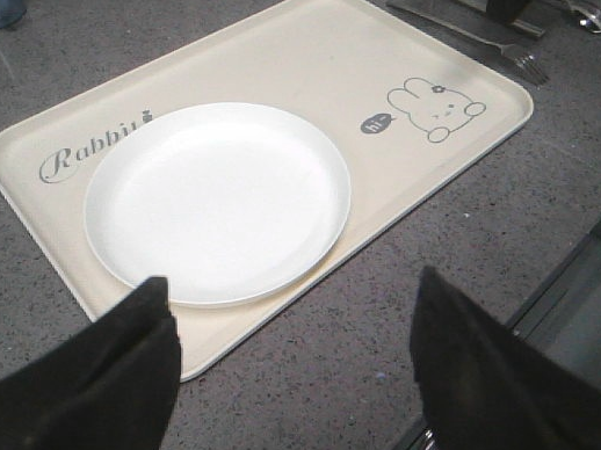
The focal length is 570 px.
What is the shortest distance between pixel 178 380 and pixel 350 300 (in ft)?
0.841

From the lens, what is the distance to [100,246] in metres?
0.371

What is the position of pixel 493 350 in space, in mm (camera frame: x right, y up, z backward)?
(29, -19, -86)

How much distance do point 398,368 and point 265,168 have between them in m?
0.176

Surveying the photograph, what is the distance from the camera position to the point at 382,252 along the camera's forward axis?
38.4 cm

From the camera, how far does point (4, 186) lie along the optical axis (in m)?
0.417

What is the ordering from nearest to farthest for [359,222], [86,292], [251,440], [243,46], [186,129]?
[251,440]
[86,292]
[359,222]
[186,129]
[243,46]

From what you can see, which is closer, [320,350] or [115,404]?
[115,404]

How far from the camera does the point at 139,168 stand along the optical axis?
1.399 feet

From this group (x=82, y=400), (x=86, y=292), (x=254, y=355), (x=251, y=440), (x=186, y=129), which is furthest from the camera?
(x=186, y=129)

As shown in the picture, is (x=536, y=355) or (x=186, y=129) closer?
(x=536, y=355)

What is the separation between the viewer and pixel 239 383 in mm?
331

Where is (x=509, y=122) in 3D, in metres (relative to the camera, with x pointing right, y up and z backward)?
(0.170, 0.083, -0.459)

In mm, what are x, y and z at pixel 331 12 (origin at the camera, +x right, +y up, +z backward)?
(31, 216, -565)

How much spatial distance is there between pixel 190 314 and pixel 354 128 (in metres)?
0.202

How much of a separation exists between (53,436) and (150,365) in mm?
28

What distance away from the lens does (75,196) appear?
41.8cm

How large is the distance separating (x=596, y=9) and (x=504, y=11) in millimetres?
156

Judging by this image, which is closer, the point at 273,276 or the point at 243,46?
the point at 273,276

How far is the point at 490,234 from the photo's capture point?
1.285 ft

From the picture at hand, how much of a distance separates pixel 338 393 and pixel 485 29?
0.388 meters

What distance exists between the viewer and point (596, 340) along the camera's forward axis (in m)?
1.198

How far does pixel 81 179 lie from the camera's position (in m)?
0.429
